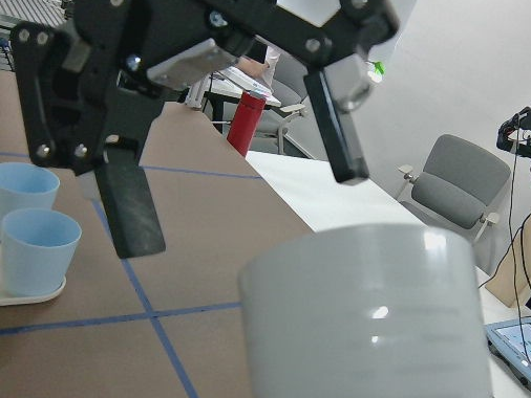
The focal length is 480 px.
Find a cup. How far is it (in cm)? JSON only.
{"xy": [40, 238], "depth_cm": 56.4}
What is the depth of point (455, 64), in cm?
295.3
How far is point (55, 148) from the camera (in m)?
0.197
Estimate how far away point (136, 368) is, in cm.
52.8
